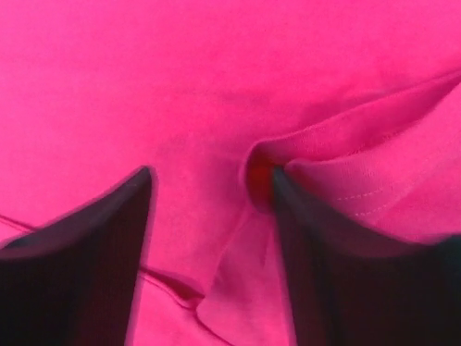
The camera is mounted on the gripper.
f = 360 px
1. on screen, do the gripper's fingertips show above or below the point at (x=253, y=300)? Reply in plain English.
The gripper's fingertips appear above the point at (x=253, y=300) in the frame.
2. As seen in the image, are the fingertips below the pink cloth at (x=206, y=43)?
Yes.
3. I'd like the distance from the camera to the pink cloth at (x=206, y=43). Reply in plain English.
18.3 cm, roughly.
